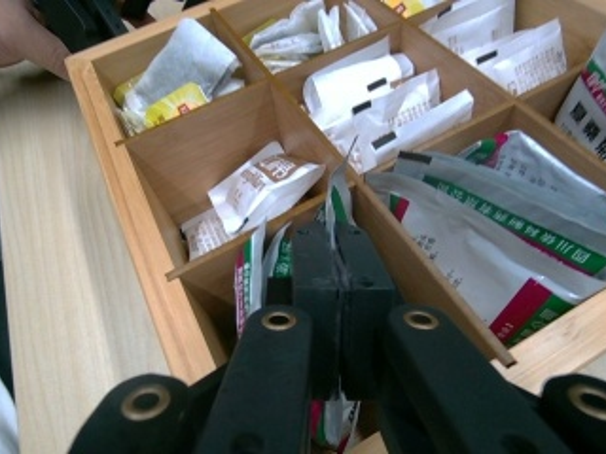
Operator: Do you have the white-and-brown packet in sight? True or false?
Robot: true
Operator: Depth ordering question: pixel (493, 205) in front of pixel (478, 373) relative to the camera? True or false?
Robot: false
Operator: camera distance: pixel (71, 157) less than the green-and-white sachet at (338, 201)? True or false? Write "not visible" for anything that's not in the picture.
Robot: false
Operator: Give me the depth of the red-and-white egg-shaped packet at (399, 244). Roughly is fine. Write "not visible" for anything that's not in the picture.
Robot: not visible
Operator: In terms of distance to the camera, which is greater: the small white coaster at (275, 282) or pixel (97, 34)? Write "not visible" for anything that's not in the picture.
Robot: not visible
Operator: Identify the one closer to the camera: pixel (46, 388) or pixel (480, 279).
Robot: pixel (480, 279)
